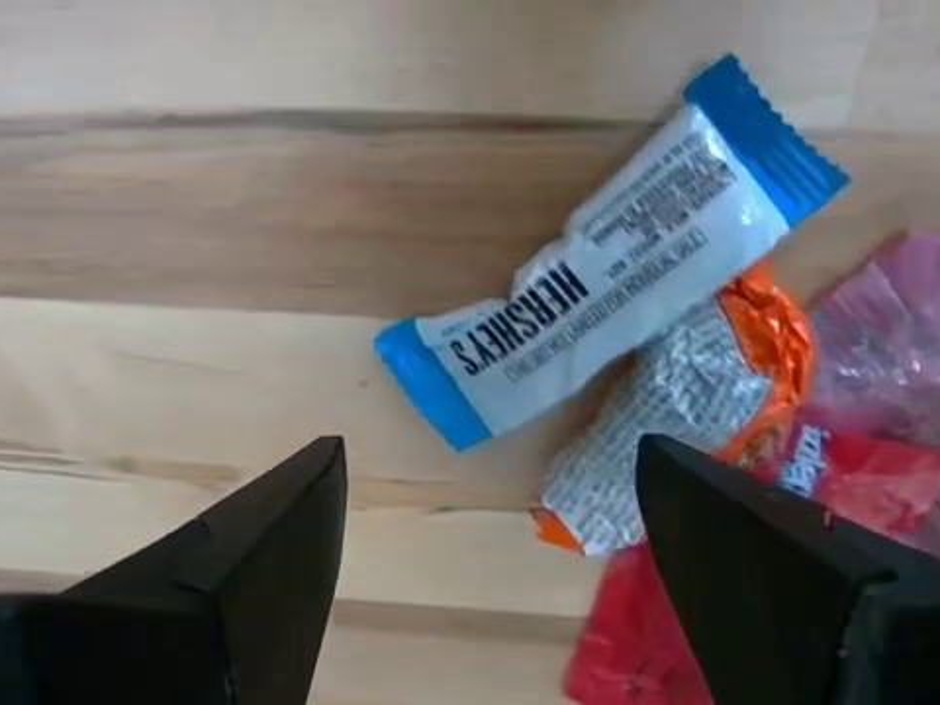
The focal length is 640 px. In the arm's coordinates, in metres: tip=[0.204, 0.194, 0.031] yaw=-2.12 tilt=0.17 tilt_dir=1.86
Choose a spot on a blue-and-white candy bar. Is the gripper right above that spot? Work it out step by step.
Blue-and-white candy bar: at (606, 255)
Going straight down, the gripper lands at: (507, 388)
Offset right in the picture: about 0.016 m
Offset up in the picture: about 0.029 m
Picture right, in the arm's axes = (cos(yaw), sin(yaw)) = (cos(-2.12), sin(-2.12)) = (-0.522, -0.853)
Picture up, in the arm's axes = (-sin(yaw), cos(yaw)) = (0.853, -0.522)
Move = offset right * picture right + offset up * picture up = 0.016 * (-0.522, -0.853) + 0.029 * (0.853, -0.522) = (0.016, -0.029) m
Goal = tip + move = (0.204, 0.194) + (0.016, -0.029) = (0.220, 0.165) m
Length of the move = sqrt(0.016^2 + (-0.029)^2) = 0.033 m
Lined up (within 0.02 m)? 0.033 >= 0.02, so no
